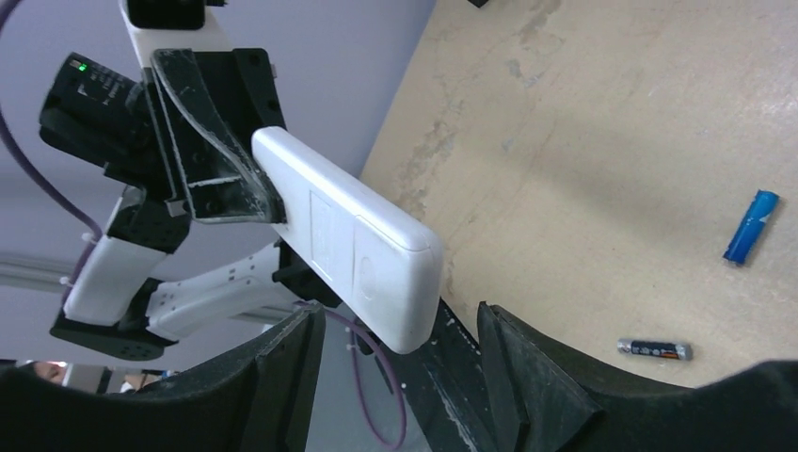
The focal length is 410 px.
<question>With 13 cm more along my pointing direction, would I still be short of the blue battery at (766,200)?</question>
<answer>no</answer>
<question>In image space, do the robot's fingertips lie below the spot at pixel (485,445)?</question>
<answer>no</answer>
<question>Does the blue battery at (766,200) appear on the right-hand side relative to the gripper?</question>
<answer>yes</answer>
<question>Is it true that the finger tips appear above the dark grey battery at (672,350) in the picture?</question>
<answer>yes</answer>
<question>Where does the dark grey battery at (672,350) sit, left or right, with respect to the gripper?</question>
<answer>right</answer>
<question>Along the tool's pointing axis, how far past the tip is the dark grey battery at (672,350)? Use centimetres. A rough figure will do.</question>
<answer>roughly 3 cm</answer>
